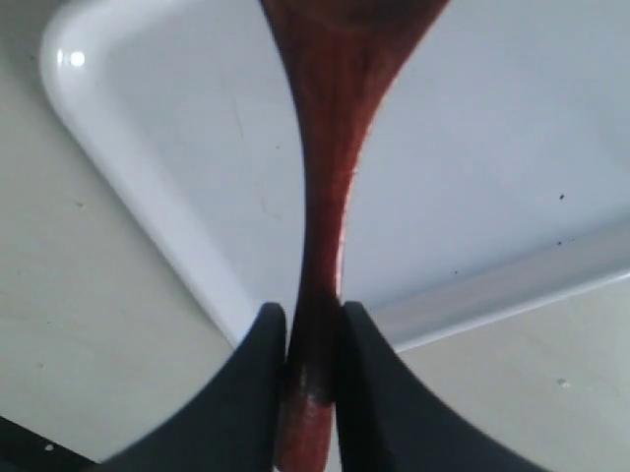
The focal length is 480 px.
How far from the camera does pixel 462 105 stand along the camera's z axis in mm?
187

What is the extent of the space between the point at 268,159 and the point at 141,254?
0.248 feet

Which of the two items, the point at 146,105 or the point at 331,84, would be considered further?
the point at 146,105

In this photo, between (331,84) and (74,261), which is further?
(74,261)

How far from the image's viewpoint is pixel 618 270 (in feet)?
0.683

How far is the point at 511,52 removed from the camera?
179 millimetres

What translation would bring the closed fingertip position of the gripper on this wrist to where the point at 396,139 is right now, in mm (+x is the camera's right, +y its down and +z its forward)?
(34, -62, 73)

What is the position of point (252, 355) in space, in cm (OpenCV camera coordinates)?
(-1.1, 2.6, 9.1)

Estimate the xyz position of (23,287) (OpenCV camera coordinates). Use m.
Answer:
(-0.138, 0.034, 0.232)

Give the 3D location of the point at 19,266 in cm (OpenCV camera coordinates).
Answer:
(-13.6, 2.4, 22.7)

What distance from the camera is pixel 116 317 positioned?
0.238m

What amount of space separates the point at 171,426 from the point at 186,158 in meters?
0.147

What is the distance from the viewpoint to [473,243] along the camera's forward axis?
8.34 inches

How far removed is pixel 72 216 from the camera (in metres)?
0.215

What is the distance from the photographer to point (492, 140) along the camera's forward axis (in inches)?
7.58

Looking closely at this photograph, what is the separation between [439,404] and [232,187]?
0.144 meters

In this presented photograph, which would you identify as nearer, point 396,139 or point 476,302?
point 396,139

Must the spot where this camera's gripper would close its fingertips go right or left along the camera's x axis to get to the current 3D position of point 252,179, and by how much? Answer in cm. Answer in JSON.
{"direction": "left", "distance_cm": 2.5}

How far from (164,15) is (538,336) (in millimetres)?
213

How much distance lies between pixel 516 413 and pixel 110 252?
8.55 inches

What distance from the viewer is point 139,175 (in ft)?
0.666

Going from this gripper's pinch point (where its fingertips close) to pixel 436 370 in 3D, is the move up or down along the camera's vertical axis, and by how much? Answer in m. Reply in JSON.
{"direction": "down", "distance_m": 0.046}

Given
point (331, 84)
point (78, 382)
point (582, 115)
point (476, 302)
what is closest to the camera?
point (331, 84)

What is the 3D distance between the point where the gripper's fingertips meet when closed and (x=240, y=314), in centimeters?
11.9

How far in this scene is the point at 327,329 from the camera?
0.101 metres

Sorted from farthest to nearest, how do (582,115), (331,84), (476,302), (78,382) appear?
(78,382), (476,302), (582,115), (331,84)

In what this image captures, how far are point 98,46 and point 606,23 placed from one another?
0.184m
